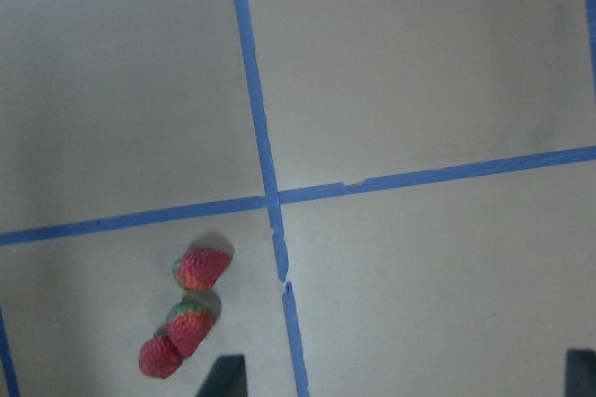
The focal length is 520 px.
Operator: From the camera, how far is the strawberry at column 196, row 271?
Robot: 37.0 cm
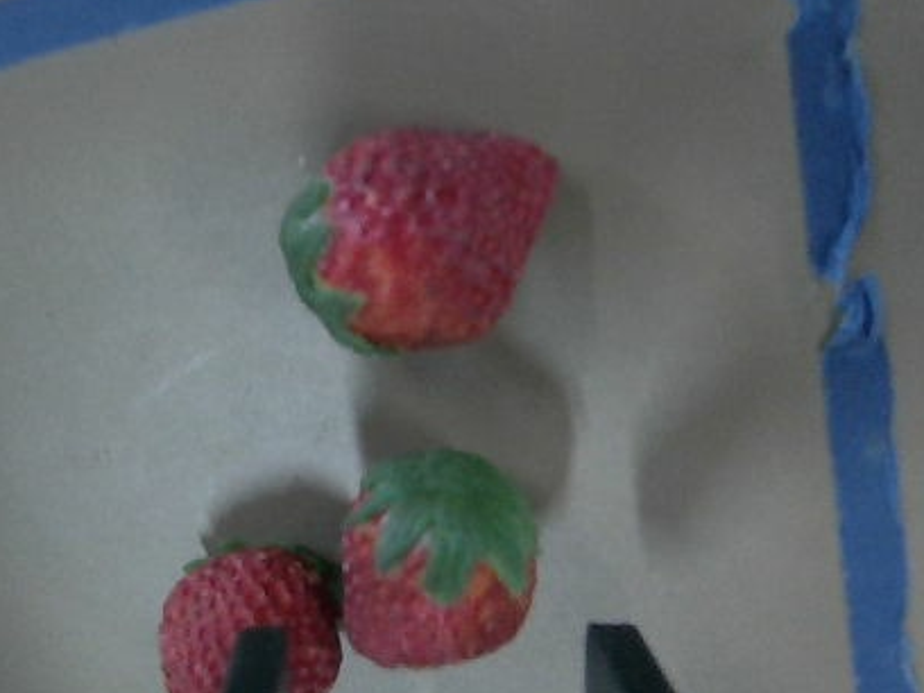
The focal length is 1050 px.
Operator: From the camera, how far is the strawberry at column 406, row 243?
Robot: 13.5 cm
